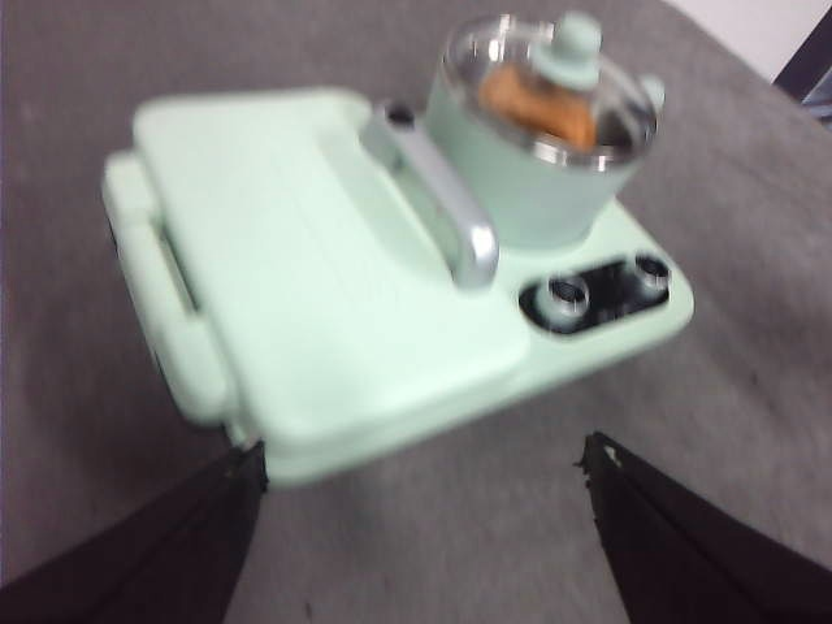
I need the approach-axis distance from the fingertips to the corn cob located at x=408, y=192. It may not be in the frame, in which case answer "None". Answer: None
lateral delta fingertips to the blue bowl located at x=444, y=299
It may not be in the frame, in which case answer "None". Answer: None
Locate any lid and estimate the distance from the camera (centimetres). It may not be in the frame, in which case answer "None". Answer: x=553, y=85, 39.6 cm
